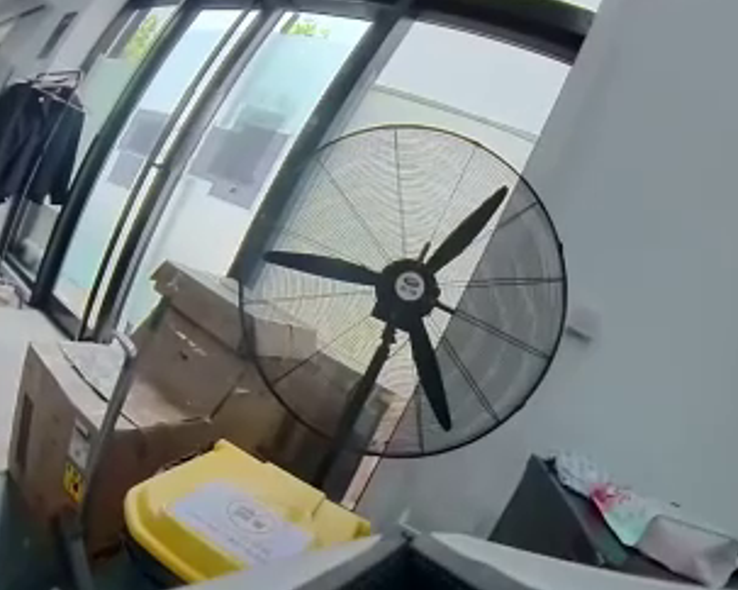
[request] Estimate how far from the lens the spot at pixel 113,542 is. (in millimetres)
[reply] Roughly 779 millimetres.
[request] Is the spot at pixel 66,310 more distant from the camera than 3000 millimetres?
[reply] no
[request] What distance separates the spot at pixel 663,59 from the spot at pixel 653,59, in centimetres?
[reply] About 4.5 centimetres apart.
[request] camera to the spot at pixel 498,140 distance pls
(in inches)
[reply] That's 61.2 inches.
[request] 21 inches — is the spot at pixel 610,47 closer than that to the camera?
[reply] no
